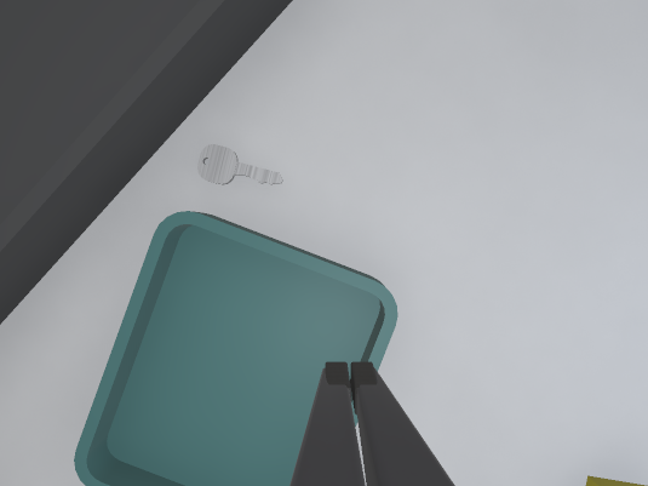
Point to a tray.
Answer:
(223, 373)

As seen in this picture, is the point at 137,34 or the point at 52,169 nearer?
the point at 52,169

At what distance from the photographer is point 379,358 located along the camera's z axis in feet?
0.719

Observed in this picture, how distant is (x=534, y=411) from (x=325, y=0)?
256 mm

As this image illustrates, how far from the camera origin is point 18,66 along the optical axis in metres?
0.237

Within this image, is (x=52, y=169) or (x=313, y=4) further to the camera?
(x=313, y=4)

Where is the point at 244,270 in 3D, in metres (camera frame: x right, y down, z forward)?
(-0.044, 0.016, 0.239)

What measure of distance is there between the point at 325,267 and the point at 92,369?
0.148m

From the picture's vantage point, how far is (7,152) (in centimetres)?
23.9

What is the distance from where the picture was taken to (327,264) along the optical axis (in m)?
0.218

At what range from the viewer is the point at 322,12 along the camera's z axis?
237mm

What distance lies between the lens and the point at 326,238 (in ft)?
0.791

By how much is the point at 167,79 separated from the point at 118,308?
130 millimetres

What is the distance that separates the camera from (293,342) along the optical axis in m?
0.240

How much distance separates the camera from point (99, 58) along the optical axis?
0.775ft

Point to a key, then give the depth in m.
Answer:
(230, 167), 0.237 m

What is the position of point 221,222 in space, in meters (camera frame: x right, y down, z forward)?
(-0.052, -0.010, 0.218)

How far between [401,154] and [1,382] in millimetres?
262
